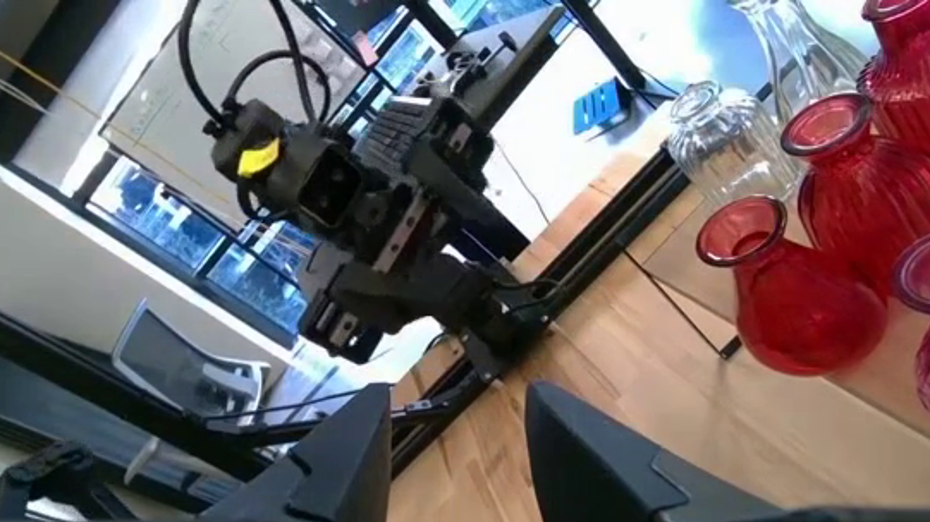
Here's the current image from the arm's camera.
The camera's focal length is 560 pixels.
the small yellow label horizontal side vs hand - Left
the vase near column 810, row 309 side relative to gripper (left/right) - Right
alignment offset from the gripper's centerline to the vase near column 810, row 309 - Right 193 millimeters / down 43 millimeters
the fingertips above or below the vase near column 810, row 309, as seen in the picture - Below
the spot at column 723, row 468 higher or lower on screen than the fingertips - Lower
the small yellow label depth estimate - 367 millimeters
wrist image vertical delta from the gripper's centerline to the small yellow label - Up 21 millimeters
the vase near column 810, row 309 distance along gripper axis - 166 millimeters
